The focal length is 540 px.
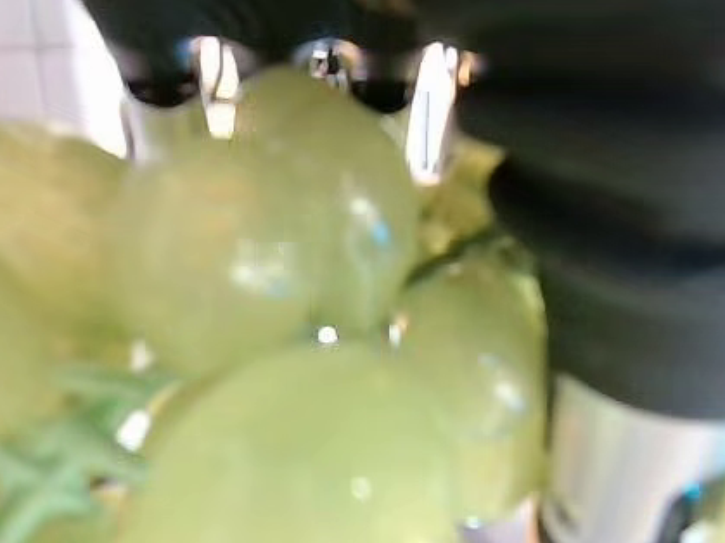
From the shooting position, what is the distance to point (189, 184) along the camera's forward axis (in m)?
0.062

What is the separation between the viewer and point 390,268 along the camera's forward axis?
80 millimetres

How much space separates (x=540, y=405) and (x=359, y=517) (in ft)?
0.088

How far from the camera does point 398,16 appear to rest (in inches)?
2.88

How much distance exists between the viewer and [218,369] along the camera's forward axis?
0.207 feet

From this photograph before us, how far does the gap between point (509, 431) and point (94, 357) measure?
0.052 metres

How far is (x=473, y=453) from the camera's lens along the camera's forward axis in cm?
7.0

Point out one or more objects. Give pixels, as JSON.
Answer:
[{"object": "grapes", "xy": [275, 540]}]

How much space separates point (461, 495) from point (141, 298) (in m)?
0.050

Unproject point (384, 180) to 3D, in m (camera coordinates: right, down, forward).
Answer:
(0.003, -0.012, 0.076)

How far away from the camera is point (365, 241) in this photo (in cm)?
7.5

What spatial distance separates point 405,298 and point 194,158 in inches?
1.40

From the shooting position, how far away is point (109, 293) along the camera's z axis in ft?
0.207

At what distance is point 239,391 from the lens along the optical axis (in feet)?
0.200

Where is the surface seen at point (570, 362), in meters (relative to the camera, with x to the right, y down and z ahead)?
(0.024, 0.011, 0.063)
